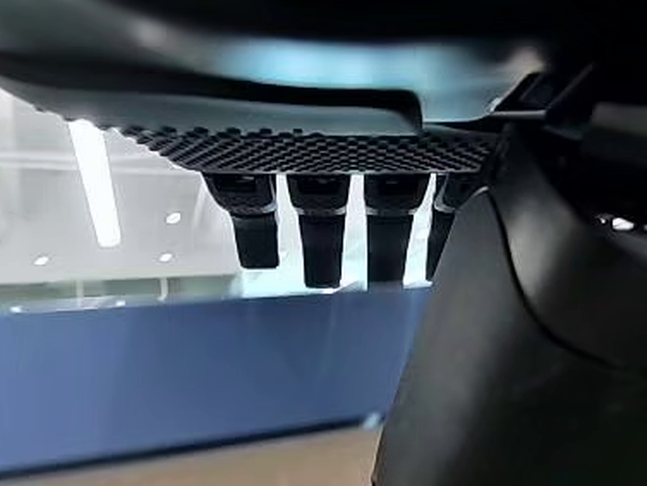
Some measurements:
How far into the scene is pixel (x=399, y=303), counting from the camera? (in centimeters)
It's 12.9 centimeters away.
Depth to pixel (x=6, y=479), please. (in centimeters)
I'd estimate 11.8 centimeters.
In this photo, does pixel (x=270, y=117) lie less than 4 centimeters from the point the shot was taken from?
No.
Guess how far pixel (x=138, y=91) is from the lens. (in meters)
Estimated at 0.063 meters.
